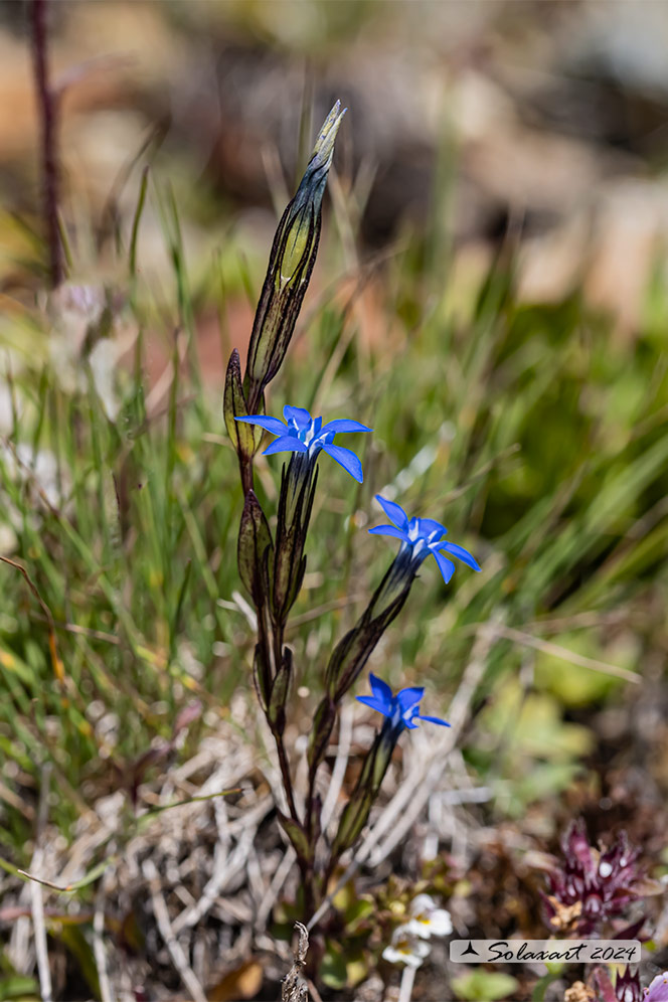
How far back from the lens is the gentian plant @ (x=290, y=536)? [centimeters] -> 12.2 cm.
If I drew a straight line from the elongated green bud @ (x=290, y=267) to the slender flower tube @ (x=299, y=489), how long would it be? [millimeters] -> 20 mm.
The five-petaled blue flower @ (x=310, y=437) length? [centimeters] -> 1.2 cm.
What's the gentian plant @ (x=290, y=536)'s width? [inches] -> 0.8 in.
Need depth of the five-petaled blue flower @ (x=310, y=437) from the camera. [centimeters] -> 11.8 cm.
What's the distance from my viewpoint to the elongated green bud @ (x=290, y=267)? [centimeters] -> 11.9 cm.
